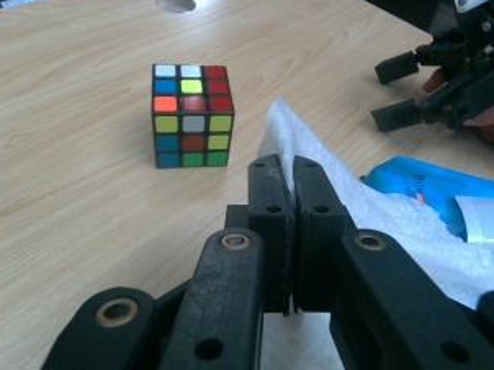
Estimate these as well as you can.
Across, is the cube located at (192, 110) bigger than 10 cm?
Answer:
no
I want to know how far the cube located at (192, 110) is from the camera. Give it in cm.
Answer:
Approximately 23.8 cm.
